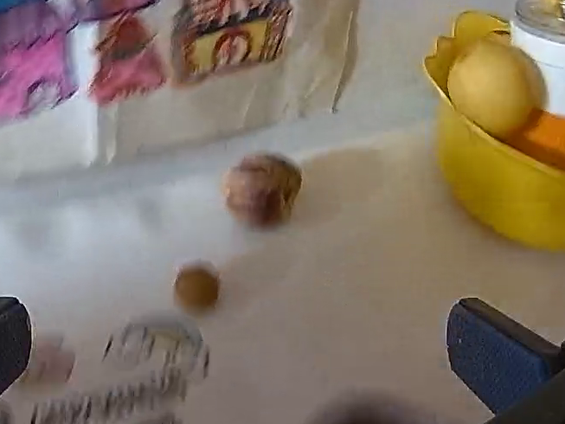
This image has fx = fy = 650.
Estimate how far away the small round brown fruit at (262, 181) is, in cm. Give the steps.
Real size: about 4.8 cm
Endpoints: (246, 224), (273, 155)
Apparent size = sqrt((273 - 246)^2 + (224 - 155)^2) = 74 px
Depth = focal length * real size / apparent size = 650 * 4.8 / 74 = 42.2 cm
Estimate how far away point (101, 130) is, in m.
0.407
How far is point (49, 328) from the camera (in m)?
0.354
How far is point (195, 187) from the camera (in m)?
0.456
